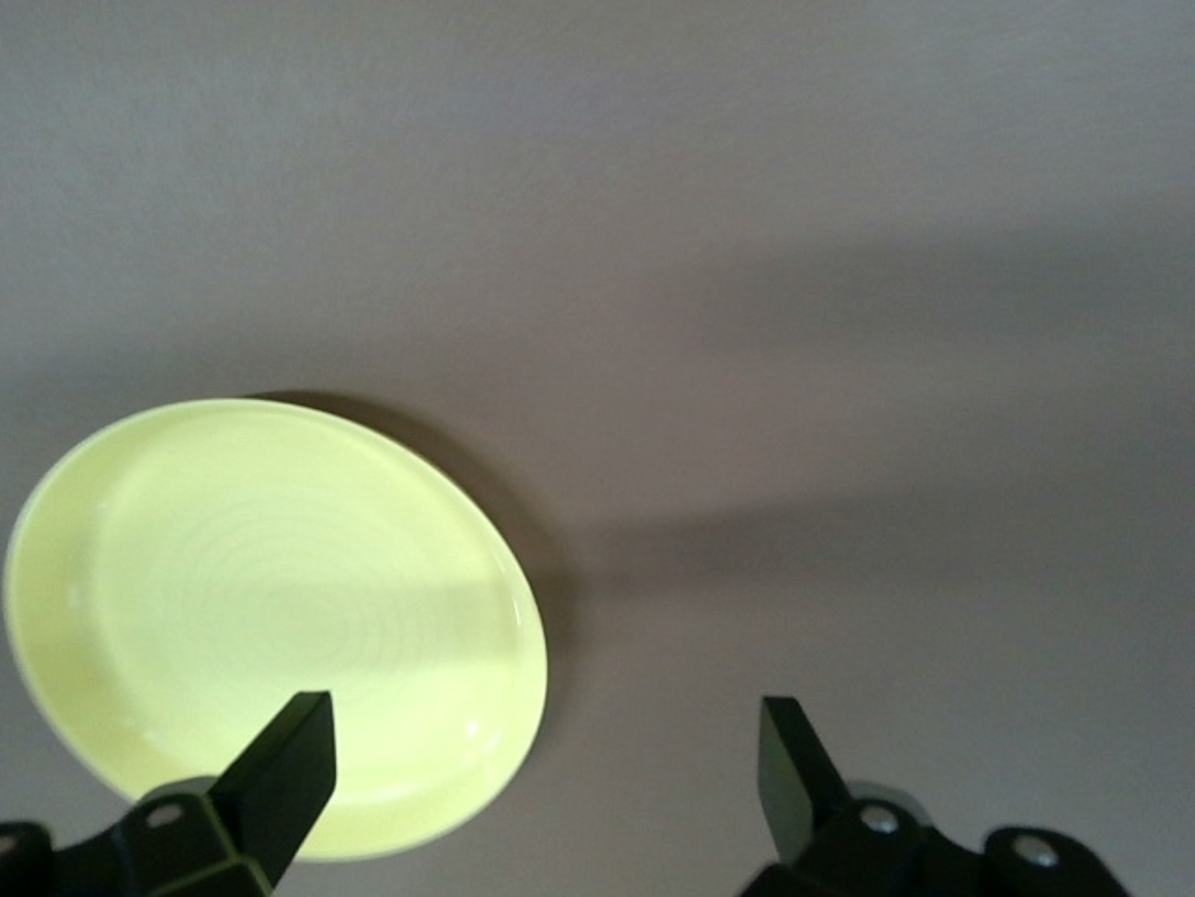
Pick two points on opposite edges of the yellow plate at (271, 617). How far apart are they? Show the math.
True size ≈ 18.7 cm
Edges: (14, 533), (542, 714)
Size in the image = √((542 - 14)² + (714 - 533)²) = 558 px
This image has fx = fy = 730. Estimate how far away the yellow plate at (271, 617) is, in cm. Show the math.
Distance from the camera = focal length × true size / size in the image = 730 × 18.7 / 558 = 24.5 cm
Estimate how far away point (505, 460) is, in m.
0.242
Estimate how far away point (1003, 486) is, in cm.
24.0
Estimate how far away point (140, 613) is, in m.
0.262
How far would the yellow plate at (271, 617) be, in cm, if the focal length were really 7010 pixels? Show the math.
Distance from the camera = focal length × true size / size in the image = 7010 × 18.7 / 558 = 234.9 cm
